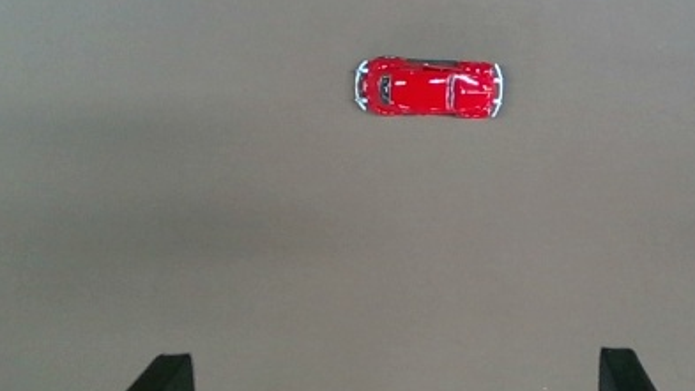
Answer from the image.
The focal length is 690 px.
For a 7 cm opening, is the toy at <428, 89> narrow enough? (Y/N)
Y
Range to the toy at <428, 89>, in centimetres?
53.7
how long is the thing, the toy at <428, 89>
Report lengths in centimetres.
12.0
